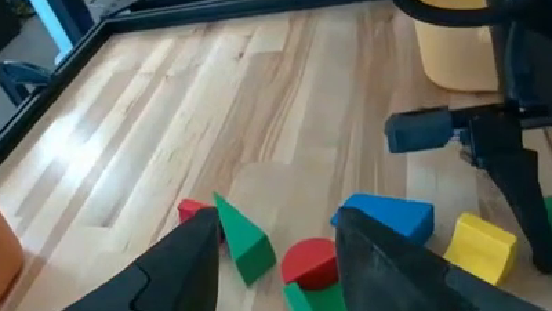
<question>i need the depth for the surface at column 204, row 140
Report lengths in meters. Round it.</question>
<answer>0.40</answer>
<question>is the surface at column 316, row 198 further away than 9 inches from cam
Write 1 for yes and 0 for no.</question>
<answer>1</answer>
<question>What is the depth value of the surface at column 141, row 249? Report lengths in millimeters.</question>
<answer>327</answer>
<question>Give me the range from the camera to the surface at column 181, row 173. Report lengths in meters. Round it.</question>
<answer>0.38</answer>
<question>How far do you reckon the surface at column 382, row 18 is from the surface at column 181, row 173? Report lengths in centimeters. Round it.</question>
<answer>27</answer>
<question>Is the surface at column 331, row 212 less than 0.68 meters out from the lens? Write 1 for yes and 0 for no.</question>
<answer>1</answer>
